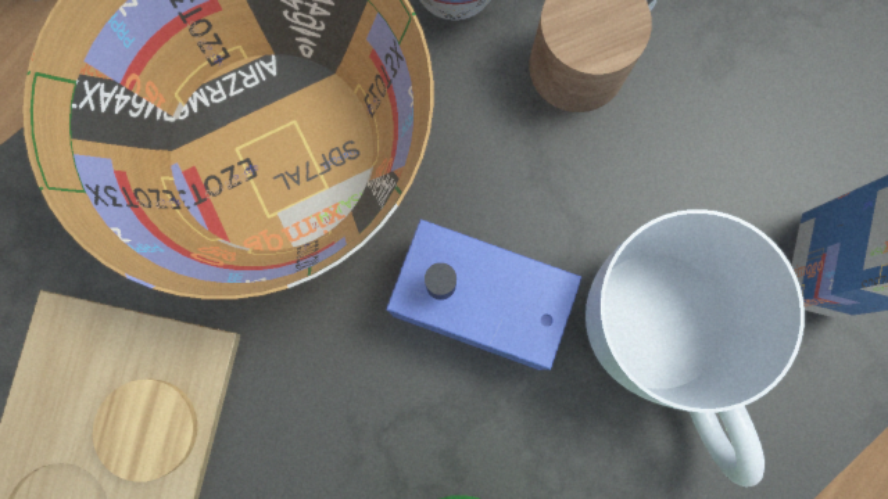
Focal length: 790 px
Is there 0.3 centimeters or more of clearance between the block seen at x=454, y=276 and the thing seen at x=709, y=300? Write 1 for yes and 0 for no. 1
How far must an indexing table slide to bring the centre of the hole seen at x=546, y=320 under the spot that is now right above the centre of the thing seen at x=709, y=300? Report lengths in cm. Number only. 5.5
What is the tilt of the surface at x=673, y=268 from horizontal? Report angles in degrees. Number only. 0
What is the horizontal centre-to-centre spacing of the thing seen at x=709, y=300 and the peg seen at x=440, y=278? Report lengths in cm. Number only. 9.9
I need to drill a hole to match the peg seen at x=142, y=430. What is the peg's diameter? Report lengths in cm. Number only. 4.4
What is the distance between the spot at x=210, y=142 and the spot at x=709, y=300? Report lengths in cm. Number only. 24.4
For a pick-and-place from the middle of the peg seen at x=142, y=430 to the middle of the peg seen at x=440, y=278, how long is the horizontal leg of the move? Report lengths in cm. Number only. 14.4
